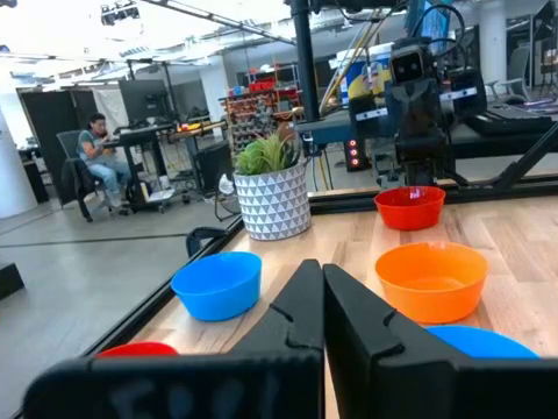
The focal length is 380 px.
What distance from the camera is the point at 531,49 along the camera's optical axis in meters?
3.629

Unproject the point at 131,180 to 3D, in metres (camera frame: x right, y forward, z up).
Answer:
(-1.678, 4.364, 0.325)

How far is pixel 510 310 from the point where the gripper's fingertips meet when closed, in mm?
292

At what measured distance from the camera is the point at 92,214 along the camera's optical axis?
4575 mm

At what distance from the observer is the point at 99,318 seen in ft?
7.750

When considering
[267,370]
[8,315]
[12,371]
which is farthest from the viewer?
[8,315]

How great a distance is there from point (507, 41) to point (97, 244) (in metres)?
4.507

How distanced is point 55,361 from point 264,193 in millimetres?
2063

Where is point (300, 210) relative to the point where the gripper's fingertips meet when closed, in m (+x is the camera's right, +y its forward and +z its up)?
(0.022, 0.503, 0.019)

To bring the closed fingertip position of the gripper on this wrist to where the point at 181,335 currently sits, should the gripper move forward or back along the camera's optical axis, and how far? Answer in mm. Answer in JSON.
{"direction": "forward", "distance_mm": 286}

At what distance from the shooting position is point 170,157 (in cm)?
488.0

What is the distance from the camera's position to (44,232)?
4.217 metres

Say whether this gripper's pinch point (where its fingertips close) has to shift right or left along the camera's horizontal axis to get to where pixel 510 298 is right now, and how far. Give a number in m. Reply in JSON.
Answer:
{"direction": "right", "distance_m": 0.198}

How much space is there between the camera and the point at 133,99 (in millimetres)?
4401

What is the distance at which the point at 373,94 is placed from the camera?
578 millimetres

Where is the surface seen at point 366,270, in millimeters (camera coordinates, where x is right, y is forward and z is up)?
(102, 432, -71)

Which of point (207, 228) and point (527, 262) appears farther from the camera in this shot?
point (207, 228)

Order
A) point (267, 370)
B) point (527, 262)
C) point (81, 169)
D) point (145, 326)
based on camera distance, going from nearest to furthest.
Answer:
point (267, 370) → point (527, 262) → point (145, 326) → point (81, 169)

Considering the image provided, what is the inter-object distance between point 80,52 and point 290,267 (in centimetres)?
534.7

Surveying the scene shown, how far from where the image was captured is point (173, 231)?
11.527 ft

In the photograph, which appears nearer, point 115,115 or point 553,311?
point 553,311

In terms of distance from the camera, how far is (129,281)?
9.048 feet

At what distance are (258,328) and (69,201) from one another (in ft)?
17.658

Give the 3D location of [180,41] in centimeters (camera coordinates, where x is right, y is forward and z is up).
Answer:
(-121.4, 472.2, 208.4)

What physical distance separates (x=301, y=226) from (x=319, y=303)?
536mm

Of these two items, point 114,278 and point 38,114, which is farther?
point 38,114

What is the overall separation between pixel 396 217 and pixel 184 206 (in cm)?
384.6
